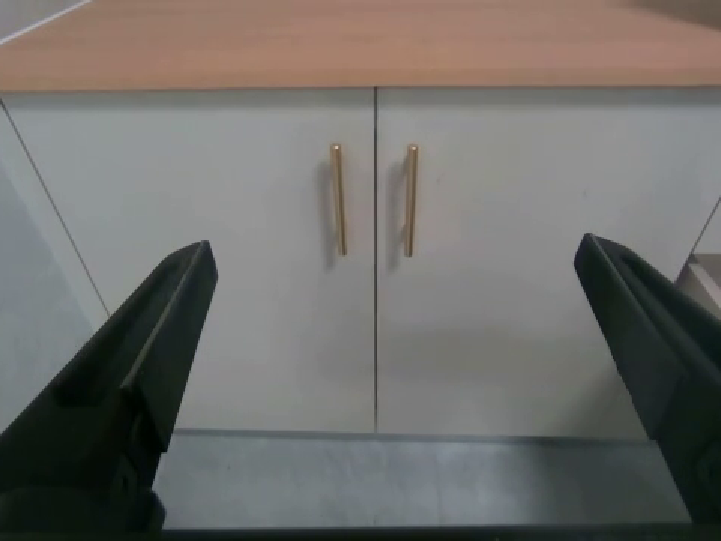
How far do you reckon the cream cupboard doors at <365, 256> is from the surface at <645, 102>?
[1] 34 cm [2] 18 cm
[1]
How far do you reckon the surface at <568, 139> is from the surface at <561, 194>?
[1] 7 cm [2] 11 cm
[1]
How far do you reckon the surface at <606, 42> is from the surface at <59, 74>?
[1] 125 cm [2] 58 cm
[2]
